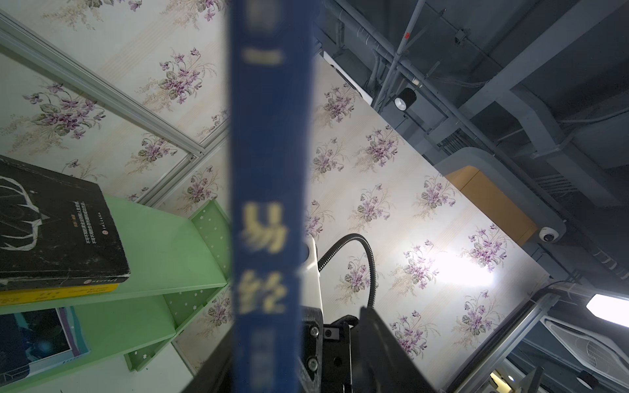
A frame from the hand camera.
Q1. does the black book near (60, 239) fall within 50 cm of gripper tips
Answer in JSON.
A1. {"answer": true}

